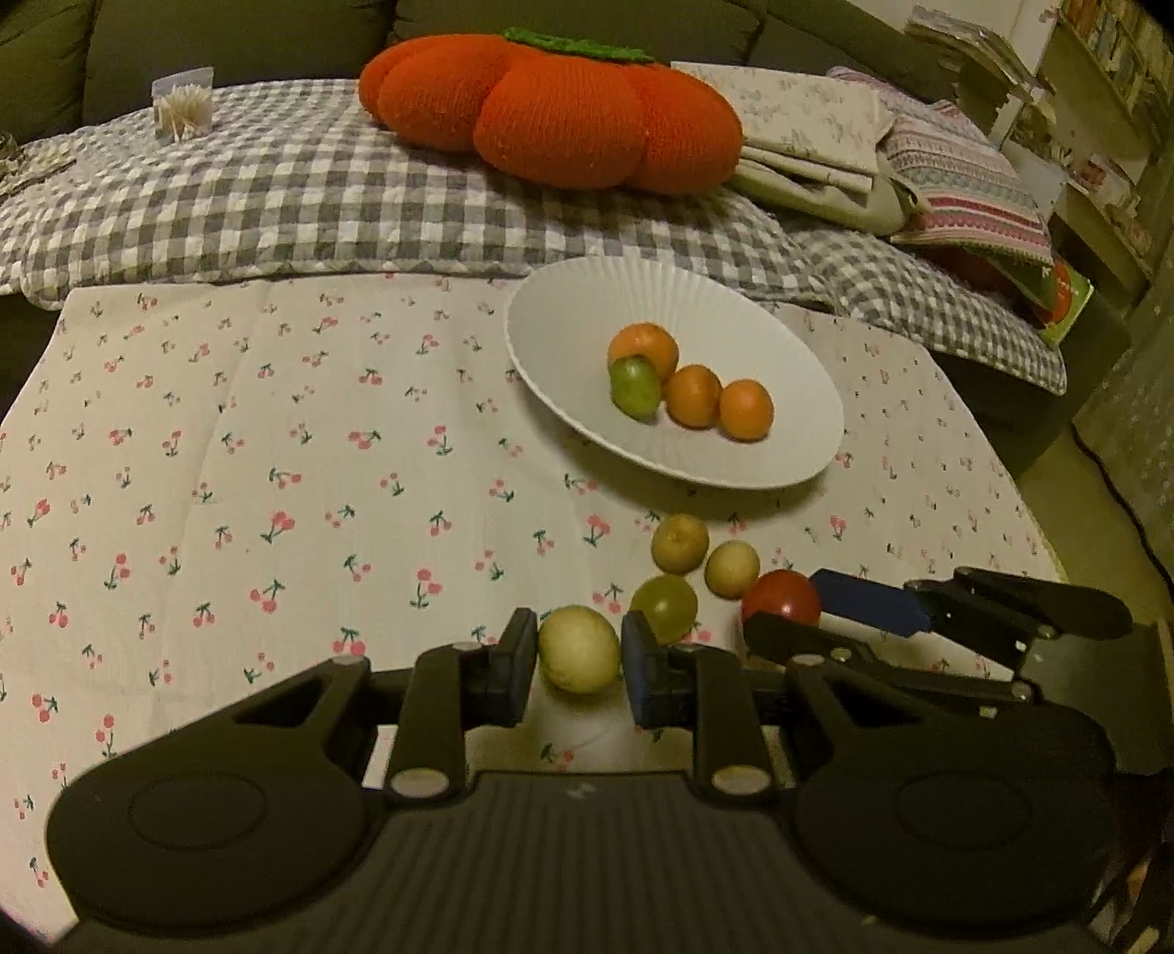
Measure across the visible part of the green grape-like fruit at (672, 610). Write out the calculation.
True size: about 2.9 cm
Endpoints: (646, 581), (690, 630)
Apparent size = sqrt((690 - 646)^2 + (630 - 581)^2) = 66 px
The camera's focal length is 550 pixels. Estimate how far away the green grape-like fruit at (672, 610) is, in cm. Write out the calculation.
Distance = focal length * true size / apparent size = 550 * 2.9 / 66 = 24.2 cm
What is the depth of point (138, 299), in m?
0.284
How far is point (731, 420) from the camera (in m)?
0.297
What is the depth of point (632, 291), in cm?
36.5
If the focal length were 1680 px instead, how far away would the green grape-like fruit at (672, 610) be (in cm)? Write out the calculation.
Distance = focal length * true size / apparent size = 1680 * 2.9 / 66 = 73.8 cm
